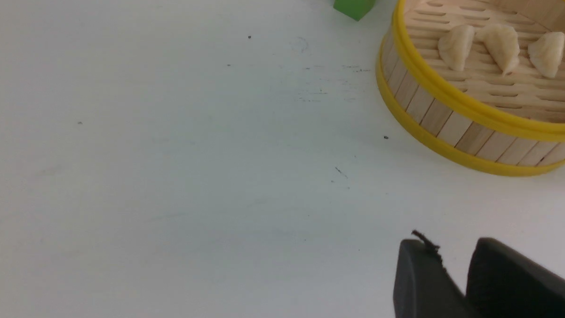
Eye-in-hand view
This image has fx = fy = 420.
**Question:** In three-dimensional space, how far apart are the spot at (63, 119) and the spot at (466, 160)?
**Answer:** 0.348 meters

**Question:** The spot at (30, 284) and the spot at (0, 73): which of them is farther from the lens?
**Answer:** the spot at (0, 73)

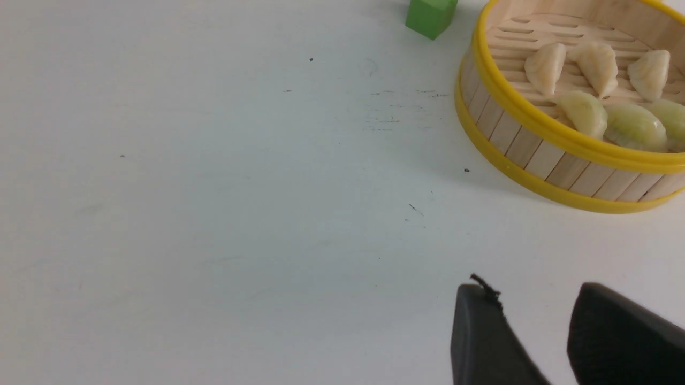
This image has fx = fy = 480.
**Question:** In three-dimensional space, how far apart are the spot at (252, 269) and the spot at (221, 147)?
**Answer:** 0.109 meters

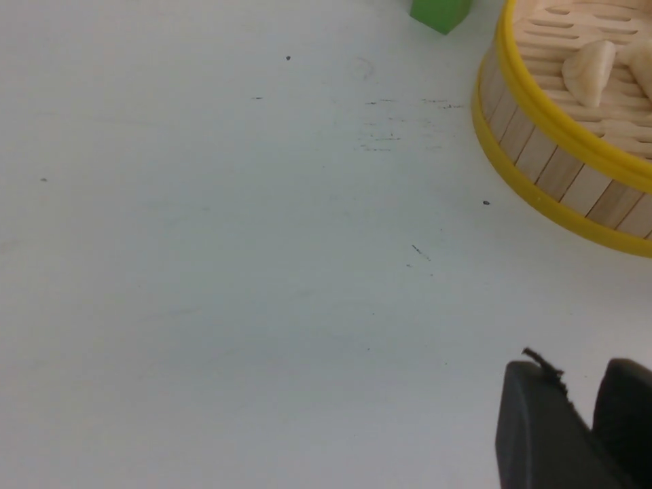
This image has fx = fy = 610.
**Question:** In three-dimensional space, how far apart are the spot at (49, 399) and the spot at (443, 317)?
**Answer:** 0.202 meters

